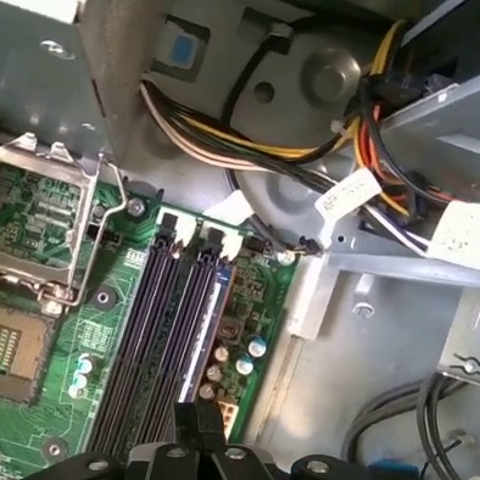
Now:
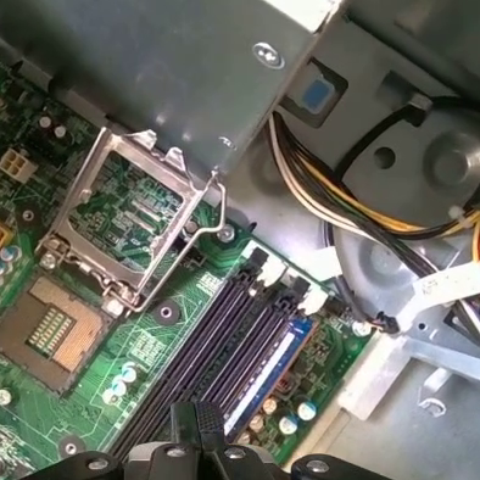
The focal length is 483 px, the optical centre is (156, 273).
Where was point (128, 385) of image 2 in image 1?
[88, 376]
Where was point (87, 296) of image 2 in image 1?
[24, 305]
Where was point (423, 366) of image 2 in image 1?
[352, 274]
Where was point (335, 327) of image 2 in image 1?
[262, 263]
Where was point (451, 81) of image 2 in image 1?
[304, 1]
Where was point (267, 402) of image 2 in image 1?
[218, 351]
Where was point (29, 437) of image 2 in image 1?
[13, 452]
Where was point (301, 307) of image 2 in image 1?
[223, 255]
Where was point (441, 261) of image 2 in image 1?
[342, 173]
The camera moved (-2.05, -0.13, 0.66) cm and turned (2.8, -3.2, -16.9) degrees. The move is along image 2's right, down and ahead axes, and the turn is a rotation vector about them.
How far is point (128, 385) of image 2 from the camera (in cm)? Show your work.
In image 1: (88, 376)
Lens distortion: small
With the camera's turn undone = (88, 376) rotated by (-2.8, 3.2, 16.9) degrees = (84, 379)
Shift in x = 84 - 128 = -44 px
Pixels from centre = 84 - 156 = -72 px
Depth = (focal length * move right - pixels from centre * move ahead) / shift = (483 * (-2.05) - (-72) * 0.66) / (-44) = (-990.15 - (-47.52)) / (-44) = -942.63 / (-44) = 21.4 cm
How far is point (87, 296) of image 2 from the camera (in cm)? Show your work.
In image 1: (24, 305)
Lens distortion: small
With the camera's turn undone = (24, 305) rotated by (-2.8, 3.2, 16.9) degrees = (45, 292)
Shift in x = 45 - 87 = -42 px
Pixels from centre = 45 - 156 = -111 px
Depth = (focal length * move right - pixels from centre * move ahead) / shift = (483 * (-2.05) - (-111) * 0.66) / (-42) = (-990.15 - (-73.26)) / (-42) = -916.89 / (-42) = 21.8 cm
